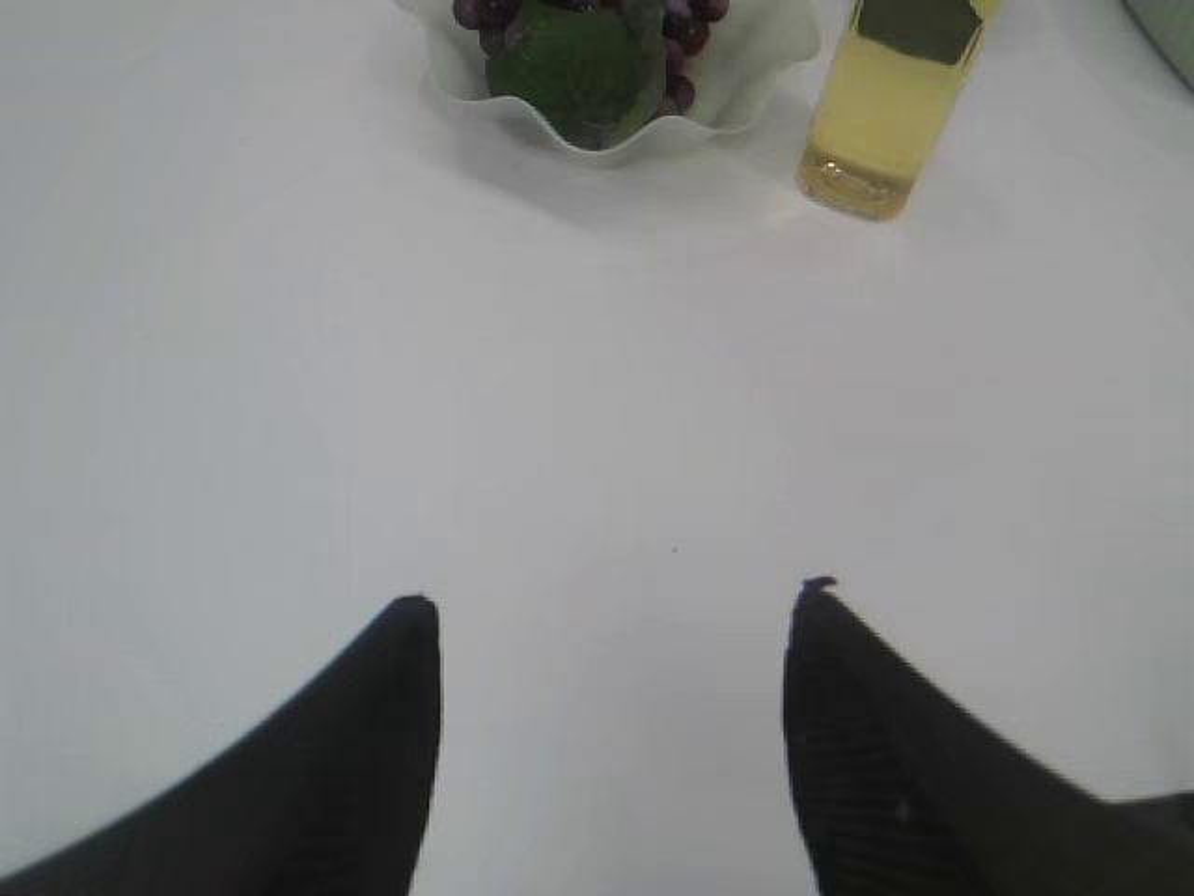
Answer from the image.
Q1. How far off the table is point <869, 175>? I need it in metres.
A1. Approx. 0.02 m.

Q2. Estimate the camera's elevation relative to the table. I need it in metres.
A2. Approx. 0.34 m.

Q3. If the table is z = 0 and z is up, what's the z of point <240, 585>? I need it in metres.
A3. Approx. 0.00 m.

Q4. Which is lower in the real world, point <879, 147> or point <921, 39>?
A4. Point <879, 147>.

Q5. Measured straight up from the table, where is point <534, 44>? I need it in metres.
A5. Approx. 0.07 m.

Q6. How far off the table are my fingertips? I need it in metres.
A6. Approx. 0.22 m.

